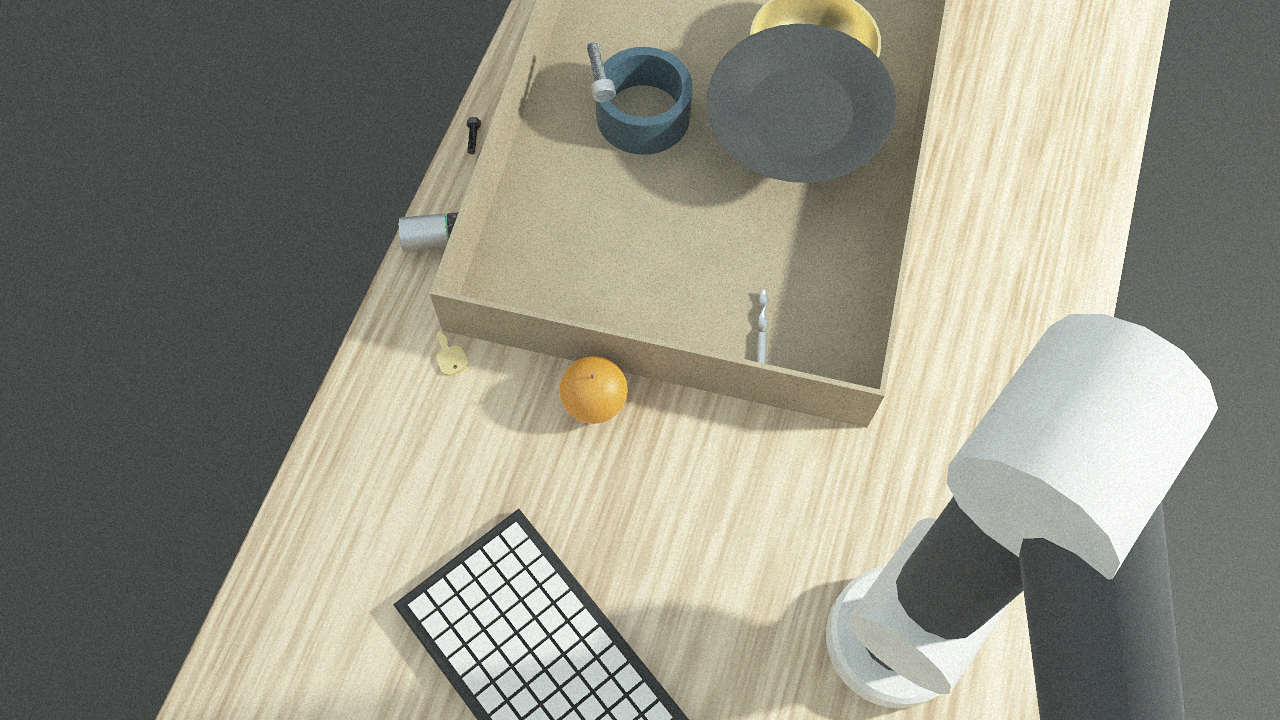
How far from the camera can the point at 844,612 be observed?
894 mm

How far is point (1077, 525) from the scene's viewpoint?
0.47 metres

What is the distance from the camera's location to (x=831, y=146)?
1.06 meters

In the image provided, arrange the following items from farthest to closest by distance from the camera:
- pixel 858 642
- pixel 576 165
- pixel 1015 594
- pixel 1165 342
1. pixel 576 165
2. pixel 858 642
3. pixel 1015 594
4. pixel 1165 342

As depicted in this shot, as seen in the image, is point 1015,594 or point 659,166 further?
point 659,166

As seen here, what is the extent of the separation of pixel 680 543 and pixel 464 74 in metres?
1.29

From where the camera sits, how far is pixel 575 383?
0.96 m

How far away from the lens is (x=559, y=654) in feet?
2.94

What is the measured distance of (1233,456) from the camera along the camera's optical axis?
1.71 m

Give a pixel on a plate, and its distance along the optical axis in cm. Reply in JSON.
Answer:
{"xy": [801, 103], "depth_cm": 107.8}

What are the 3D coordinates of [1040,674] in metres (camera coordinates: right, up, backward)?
(0.190, -0.149, -0.525)

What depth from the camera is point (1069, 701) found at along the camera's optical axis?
1.677 ft

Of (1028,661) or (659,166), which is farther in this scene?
(659,166)

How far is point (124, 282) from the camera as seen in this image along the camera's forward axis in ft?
5.95

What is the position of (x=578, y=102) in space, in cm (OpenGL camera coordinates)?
(-6.3, 26.4, -113.8)

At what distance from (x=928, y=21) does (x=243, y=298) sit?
1165 millimetres

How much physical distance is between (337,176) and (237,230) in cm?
18.9

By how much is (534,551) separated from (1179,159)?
152.1cm
